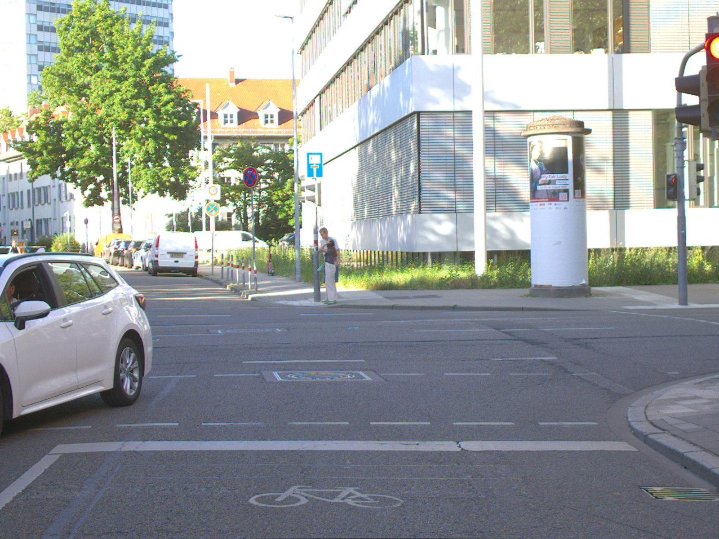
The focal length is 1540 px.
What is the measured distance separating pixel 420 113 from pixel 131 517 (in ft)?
132

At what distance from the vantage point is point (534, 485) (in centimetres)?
993

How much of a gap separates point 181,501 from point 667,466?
11.8ft

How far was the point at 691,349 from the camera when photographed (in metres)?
20.0

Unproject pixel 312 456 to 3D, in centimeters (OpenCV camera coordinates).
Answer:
(-34, 132, 1098)

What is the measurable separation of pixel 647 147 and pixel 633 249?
750cm

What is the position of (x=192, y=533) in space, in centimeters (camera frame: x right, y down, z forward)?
(-88, 137, 808)

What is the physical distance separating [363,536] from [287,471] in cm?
208

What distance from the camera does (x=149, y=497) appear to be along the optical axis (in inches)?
361

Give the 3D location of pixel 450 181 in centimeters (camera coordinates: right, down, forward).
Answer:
(277, -269, 4710)

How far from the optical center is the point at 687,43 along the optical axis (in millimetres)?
47786

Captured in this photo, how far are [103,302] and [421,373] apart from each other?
15.2 feet

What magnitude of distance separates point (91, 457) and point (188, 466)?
853mm

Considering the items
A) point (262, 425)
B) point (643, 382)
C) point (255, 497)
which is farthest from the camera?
point (643, 382)

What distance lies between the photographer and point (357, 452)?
11.3m

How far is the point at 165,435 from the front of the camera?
478 inches

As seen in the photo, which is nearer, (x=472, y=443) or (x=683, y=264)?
(x=472, y=443)

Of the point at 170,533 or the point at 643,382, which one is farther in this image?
the point at 643,382

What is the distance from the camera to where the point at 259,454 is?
11.0 meters

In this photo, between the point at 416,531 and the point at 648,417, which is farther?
the point at 648,417

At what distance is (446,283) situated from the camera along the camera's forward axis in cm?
4077

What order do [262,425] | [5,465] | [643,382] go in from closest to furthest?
[5,465], [262,425], [643,382]

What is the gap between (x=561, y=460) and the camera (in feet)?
35.9
